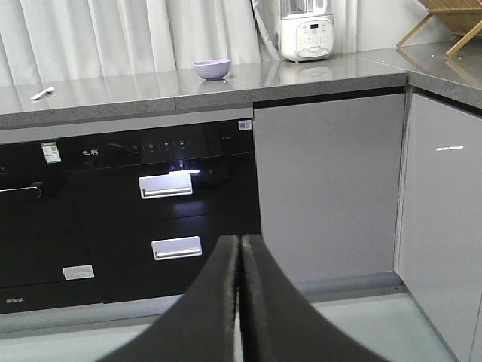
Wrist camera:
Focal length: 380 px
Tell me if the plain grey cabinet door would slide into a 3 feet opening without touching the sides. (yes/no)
yes
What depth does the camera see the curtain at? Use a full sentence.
The distance from the camera to the curtain is 5.3 feet.
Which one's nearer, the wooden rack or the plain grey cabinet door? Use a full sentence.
Of the wooden rack and the plain grey cabinet door, the camera is closer to the plain grey cabinet door.
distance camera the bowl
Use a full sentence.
Measured from the camera, the bowl is 4.1 feet away.
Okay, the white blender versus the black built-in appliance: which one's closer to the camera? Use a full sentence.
Between the white blender and the black built-in appliance, the lens is nearest to the black built-in appliance.
